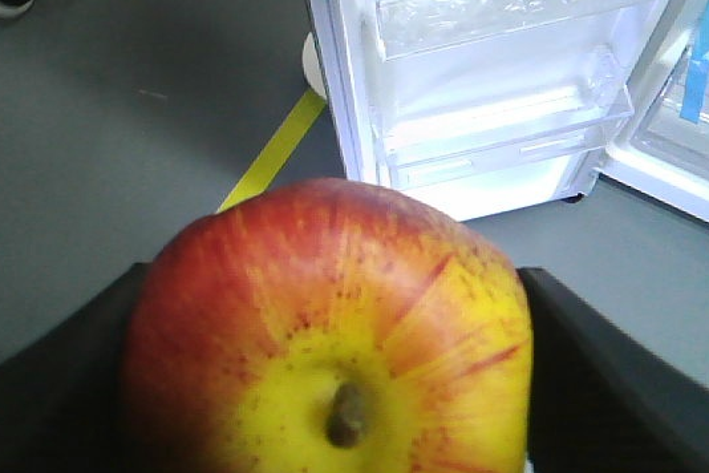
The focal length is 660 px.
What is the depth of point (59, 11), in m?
1.515
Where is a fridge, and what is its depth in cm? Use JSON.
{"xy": [539, 23], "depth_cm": 52.8}
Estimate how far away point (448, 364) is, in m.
0.091
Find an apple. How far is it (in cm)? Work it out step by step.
Location: (331, 336)
Edges: (128, 334), (530, 334)
Span in the image = 530 - 128 = 402 px
True span: about 5.9 cm
Depth = focal length * true span / span in the image = 660 * 5.9 / 402 = 9.7 cm
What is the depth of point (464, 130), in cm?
76.5
